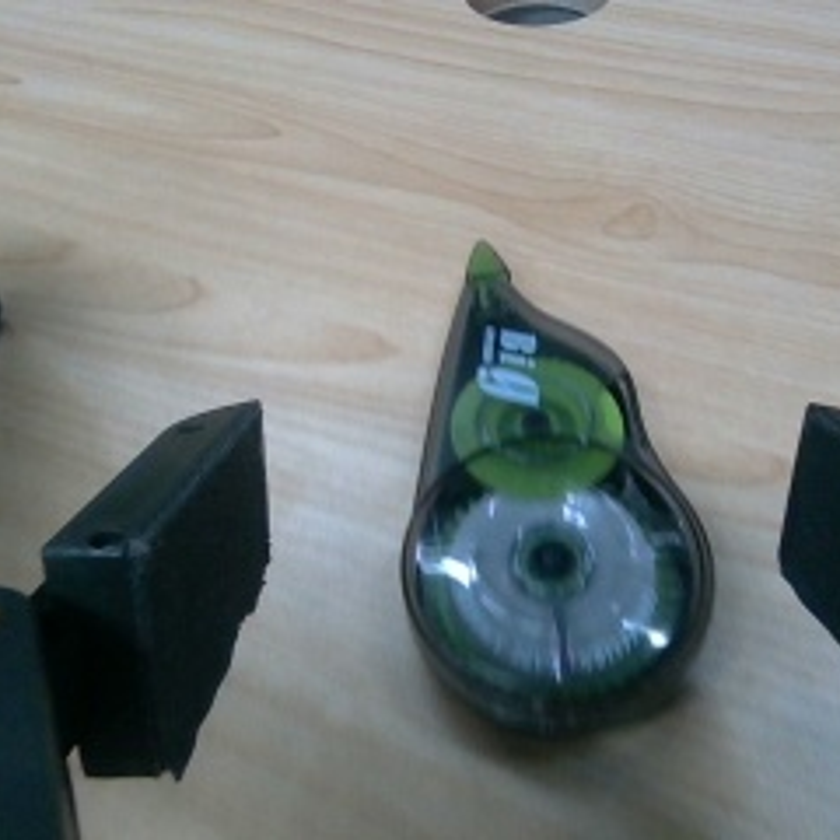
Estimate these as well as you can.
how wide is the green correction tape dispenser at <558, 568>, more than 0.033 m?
yes
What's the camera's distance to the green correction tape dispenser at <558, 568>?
0.119 m
